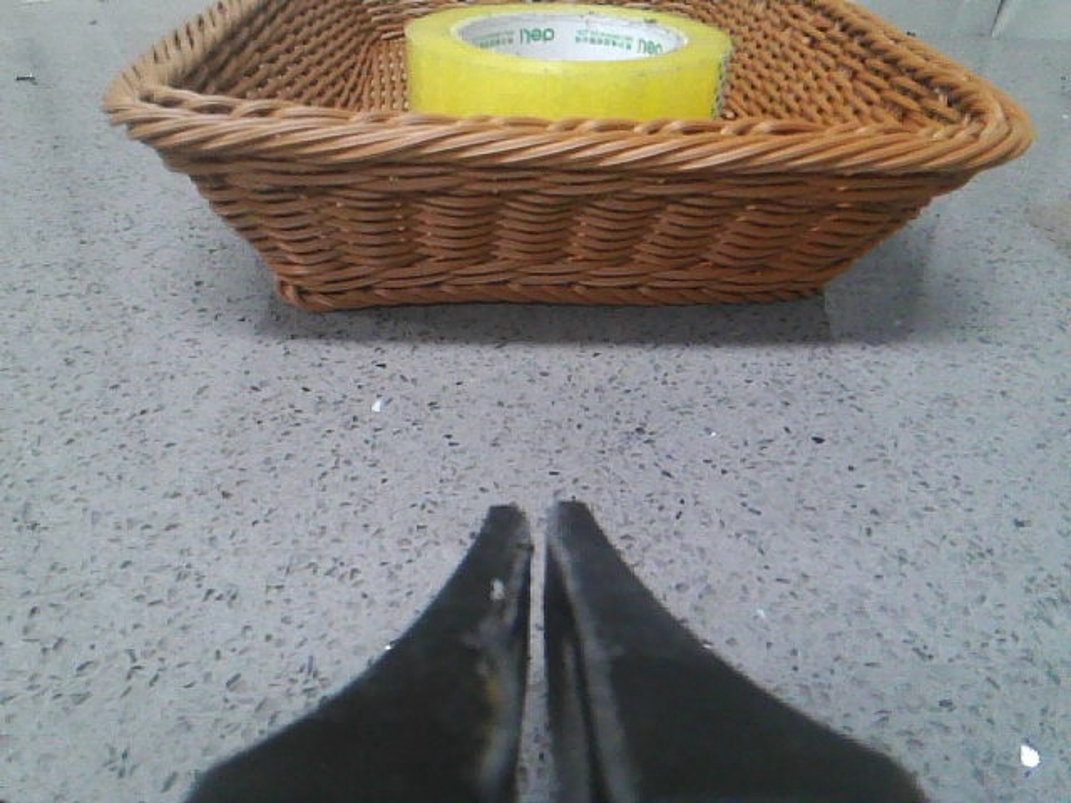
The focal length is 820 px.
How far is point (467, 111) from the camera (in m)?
0.25
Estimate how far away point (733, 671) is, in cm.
7.1
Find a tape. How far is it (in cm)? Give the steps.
Position in the image: (514, 59)
Edge pixels: (406, 58), (726, 64)
Size in pixels = sqrt((726 - 406)**2 + (64 - 58)**2) = 320 px
True size ~ 10.2 cm
Depth = focal length * true size / size in pixels = 820 * 10.2 / 320 = 26.1 cm
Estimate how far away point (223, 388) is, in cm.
22.0
